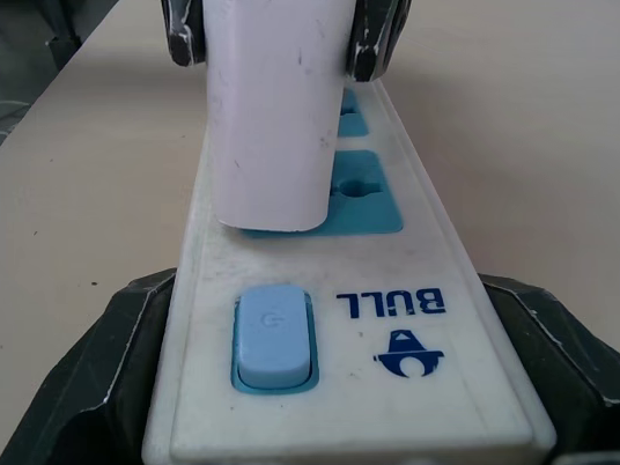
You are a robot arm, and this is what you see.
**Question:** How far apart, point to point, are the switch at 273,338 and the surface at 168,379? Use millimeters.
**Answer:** 17 mm.

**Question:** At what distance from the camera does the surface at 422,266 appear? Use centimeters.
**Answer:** 8.5 cm.

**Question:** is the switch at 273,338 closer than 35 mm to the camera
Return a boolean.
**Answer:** False

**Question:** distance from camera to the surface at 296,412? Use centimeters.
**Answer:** 6.4 cm.

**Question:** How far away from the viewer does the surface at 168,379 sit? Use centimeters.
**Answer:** 6.7 cm.

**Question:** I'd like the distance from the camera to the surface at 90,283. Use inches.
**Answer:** 5.3 in.

